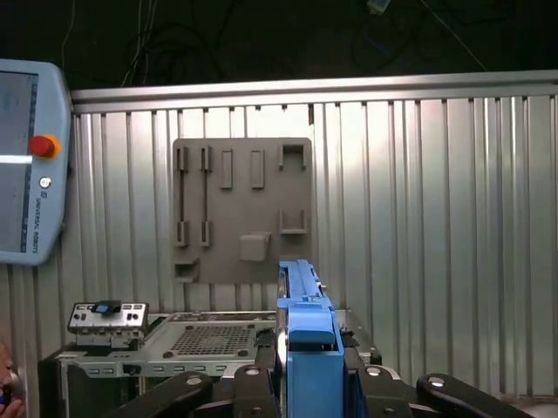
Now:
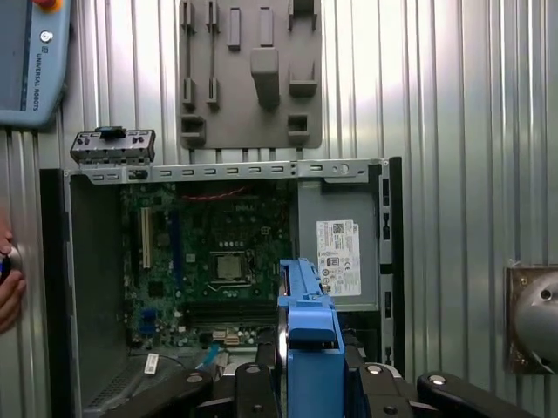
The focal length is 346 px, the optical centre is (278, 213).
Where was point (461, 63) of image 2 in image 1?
[447, 201]
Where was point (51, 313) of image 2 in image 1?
out of view
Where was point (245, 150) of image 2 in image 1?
[237, 285]
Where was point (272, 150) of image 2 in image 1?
[263, 286]
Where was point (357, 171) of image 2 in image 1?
hidden
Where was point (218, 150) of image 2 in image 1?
[211, 284]
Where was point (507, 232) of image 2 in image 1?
[491, 365]
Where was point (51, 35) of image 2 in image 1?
[49, 181]
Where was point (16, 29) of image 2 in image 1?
[17, 174]
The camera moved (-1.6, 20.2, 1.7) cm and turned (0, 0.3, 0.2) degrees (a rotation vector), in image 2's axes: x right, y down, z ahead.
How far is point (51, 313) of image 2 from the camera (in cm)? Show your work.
In image 1: out of view, so can't triangulate
Depth by eye: about 34.4 cm
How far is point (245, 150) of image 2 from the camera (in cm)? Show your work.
In image 1: (237, 285)
Lens distortion: small
With the camera's turn undone = (237, 285) rotated by (0, -0.3, -0.2) degrees = (235, 285)
Parallax in y = 285 - 150 = 135 px
Pixels from centre = 285 - 213 = 72 px
Depth = (focal length * move down - pixels from centre * move ahead) / parallax = (346 * 20.2 - 72 * 1.7) / 135 = (6989.2 - 122.4) / 135 = 6866.8 / 135 = 50.9 cm
